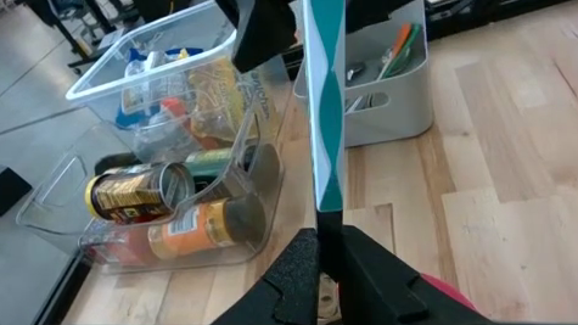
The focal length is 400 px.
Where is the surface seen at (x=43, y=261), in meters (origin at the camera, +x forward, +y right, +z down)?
(2.109, -1.337, 0.536)

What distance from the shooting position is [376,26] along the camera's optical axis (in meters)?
0.53

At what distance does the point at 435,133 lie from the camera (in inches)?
16.26

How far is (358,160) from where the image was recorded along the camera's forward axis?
16.84 inches

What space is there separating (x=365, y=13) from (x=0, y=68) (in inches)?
231.83

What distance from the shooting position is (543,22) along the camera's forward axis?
478mm

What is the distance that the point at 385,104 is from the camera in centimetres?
38.6

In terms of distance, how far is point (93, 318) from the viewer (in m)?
0.41

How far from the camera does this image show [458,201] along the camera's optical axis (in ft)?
1.11

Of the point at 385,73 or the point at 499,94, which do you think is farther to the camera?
the point at 385,73

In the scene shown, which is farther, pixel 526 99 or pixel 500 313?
pixel 526 99

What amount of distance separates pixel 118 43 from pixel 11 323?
187.9 cm

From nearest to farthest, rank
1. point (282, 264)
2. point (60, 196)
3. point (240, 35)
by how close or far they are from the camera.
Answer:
point (282, 264)
point (240, 35)
point (60, 196)

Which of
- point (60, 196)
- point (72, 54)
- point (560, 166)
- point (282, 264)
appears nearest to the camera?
point (282, 264)

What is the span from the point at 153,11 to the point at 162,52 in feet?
13.40

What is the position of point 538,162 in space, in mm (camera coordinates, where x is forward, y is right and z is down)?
(337, 214, 0)

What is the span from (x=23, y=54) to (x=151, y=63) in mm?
5470

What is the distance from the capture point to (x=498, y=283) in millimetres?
277

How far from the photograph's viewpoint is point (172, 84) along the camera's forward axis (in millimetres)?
507

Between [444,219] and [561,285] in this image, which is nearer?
[561,285]

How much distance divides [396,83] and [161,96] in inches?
11.86

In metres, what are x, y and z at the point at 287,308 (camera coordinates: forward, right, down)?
(0.063, 0.000, 0.024)

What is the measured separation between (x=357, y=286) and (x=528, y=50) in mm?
480
